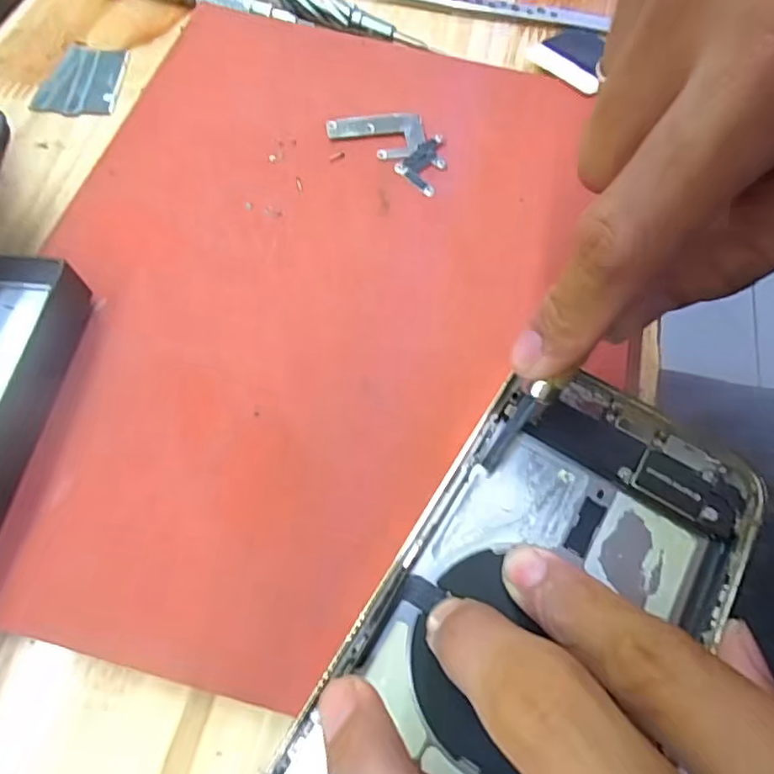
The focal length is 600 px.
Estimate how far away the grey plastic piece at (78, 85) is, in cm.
24.4
